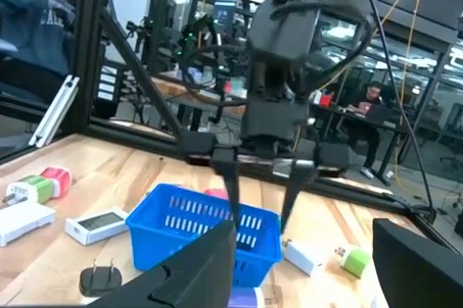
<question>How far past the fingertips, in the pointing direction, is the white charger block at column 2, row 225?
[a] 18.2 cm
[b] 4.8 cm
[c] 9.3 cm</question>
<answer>a</answer>
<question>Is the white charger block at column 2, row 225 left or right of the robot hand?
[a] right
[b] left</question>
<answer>b</answer>
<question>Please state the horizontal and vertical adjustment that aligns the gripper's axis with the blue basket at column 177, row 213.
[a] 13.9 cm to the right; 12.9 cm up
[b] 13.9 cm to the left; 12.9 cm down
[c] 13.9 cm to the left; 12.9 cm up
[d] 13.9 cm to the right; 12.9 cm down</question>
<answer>b</answer>
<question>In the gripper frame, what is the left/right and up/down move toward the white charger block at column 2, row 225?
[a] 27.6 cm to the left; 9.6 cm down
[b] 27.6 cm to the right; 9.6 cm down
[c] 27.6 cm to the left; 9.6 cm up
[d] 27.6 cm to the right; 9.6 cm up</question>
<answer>a</answer>
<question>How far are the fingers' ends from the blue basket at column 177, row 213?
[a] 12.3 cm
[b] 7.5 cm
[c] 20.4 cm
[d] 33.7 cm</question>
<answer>d</answer>
